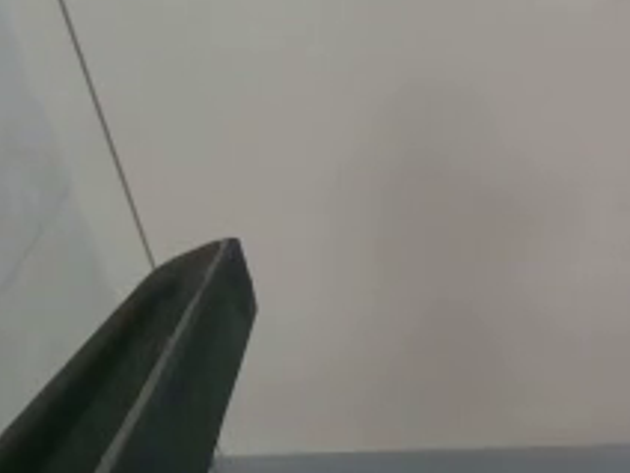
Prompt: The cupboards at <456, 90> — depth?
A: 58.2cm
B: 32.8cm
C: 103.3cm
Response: A

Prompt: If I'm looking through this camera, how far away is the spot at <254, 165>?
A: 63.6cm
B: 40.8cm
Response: A

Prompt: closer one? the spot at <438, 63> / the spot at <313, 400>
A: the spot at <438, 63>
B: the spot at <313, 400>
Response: A

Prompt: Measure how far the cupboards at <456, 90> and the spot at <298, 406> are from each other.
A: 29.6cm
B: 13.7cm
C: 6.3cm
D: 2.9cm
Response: A

